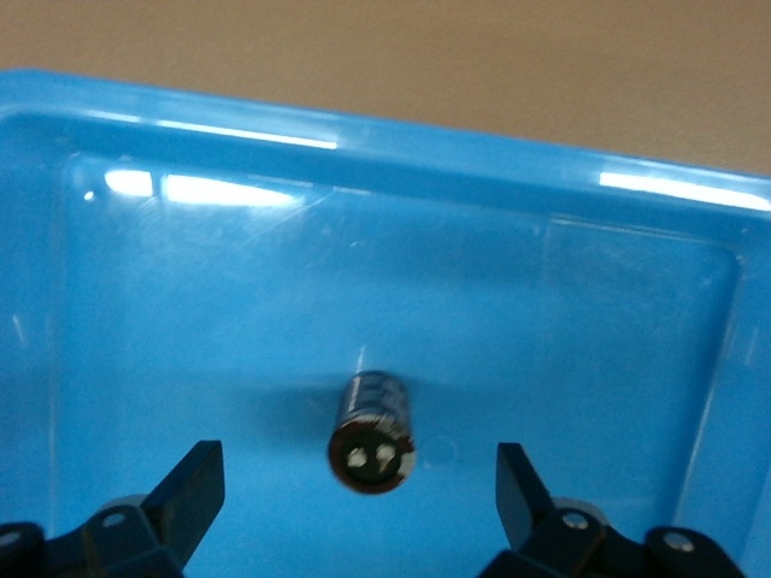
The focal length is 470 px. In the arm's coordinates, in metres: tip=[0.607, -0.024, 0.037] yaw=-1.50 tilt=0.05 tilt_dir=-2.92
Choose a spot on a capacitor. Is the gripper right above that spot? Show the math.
Capacitor: pixel (372, 430)
Spot straight below the gripper: (360, 470)
Gap right in the image ≈ 0.005 m
Gap up in the image ≈ 0.017 m
Image right, in the arm's axes = (cos(yaw), sin(yaw)) = (cos(-1.50), sin(-1.50)) = (0.071, -0.997)
Image up, in the arm's axes = (-sin(yaw), cos(yaw)) = (0.997, 0.071)
Move = gap right × image right + gap up × image up = 0.005 × (0.071, -0.997) + 0.017 × (0.997, 0.071) = (0.017, -0.004) m
Goal = tip + move = (0.607, -0.024) + (0.017, -0.004) = (0.624, -0.028) m
Distance to move = √(0.017² + (-0.004)²) = 0.017 m
Lined up (within 0.02 m)? 0.017 < 0.02, so yes
